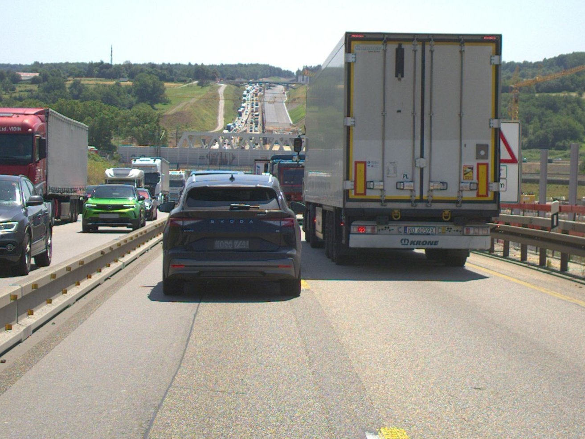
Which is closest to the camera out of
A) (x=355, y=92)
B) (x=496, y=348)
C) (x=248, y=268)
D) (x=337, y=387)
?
(x=337, y=387)

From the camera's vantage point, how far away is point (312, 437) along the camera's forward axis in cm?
902

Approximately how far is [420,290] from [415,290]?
14 centimetres

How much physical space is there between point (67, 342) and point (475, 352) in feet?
12.2

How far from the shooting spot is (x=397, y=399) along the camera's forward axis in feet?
35.1

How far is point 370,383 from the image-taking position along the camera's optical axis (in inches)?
454

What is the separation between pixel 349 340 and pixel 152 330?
201 centimetres

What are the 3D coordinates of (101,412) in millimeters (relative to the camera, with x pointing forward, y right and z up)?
(9845, -1231, -1239)

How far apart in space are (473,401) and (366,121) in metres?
14.6

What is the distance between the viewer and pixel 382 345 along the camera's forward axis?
14.1m

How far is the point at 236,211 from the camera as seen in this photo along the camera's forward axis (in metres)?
18.8

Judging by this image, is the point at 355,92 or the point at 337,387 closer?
the point at 337,387

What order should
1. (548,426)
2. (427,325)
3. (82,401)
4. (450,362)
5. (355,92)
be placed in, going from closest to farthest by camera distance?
(548,426)
(82,401)
(450,362)
(427,325)
(355,92)

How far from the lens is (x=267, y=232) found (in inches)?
744

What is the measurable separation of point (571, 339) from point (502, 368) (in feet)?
8.66

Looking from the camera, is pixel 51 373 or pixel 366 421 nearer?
pixel 366 421

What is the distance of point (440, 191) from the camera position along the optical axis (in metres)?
24.9

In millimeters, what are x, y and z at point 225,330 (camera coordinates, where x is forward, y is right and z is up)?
(15293, -674, -1105)

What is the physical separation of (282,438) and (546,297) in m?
12.0

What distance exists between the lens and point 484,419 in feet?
32.4

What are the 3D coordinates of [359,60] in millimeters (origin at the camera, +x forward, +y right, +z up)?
(24731, 1081, 2554)

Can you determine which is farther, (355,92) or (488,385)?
(355,92)

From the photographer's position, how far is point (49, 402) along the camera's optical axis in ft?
33.9
